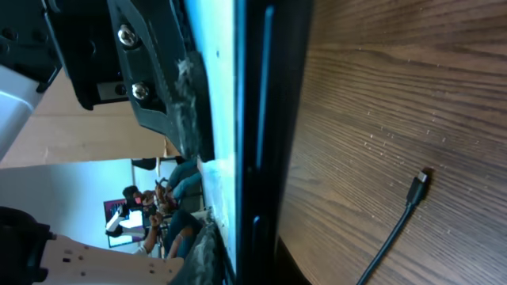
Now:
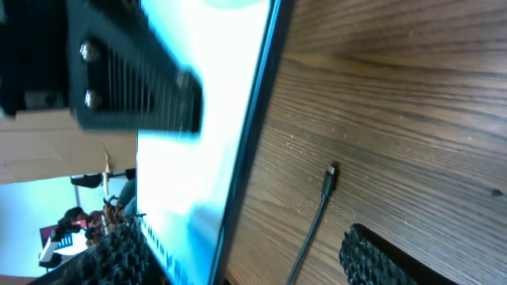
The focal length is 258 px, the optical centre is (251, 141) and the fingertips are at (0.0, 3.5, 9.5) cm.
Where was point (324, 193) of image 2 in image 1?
[410, 201]
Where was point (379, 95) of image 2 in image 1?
[501, 95]
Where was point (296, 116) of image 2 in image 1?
[379, 115]
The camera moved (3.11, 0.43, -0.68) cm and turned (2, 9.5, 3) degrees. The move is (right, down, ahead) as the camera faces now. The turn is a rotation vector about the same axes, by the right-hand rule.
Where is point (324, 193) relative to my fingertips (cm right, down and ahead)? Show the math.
In image 1: (410, 201)
Lens distortion: small
Without the rotation = (410, 201) rotated by (-2, -9.5, -3) degrees = (360, 198)
Disparity in x = 360 - 324 = 36 px
Pixels from centre = 360 - 251 = 109 px
Depth = (focal length * move right - pixels from centre * move ahead) / disparity = (258 * 3.11 - 109 * (-0.68)) / 36 = (802.38 - (-74.12)) / 36 = 876.5 / 36 = 24.3 cm
Right of the camera = (x - centre x) * depth / focal length = (324 - 251) * 24.3 / 258 = 6.9 cm
Down from the camera = (y - centre y) * depth / focal length = (193 - 141) * 24.3 / 258 = 4.9 cm
From the fingertips = (right, down, depth) - fingertips = (6.9, 4.9, 24.3) - (0.0, 3.5, 9.5) = (6.9, 1.4, 14.8) cm
Between the fingers? no
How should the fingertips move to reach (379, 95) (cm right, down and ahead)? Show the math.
In image 1: (501, 95)
Lens distortion: small
Without the rotation = (501, 95) rotated by (-2, -9.5, -3) degrees = (426, 99)
Disparity in x = 426 - 379 = 47 px
Pixels from centre = 426 - 251 = 175 px
Depth = (focal length * move right - pixels from centre * move ahead) / disparity = (258 * 3.11 - 175 * (-0.68)) / 47 = (802.38 - (-119)) / 47 = 921.38 / 47 = 19.6 cm
Right of the camera = (x - centre x) * depth / focal length = (379 - 251) * 19.6 / 258 = 9.7 cm
Down from the camera = (y - centre y) * depth / focal length = (95 - 141) * 19.6 / 258 = -3.5 cm
From the fingertips = (right, down, depth) - fingertips = (9.7, -3.5, 19.6) - (0.0, 3.5, 9.5) = (9.7, -7.0, 10.1) cm
Between the fingers? no
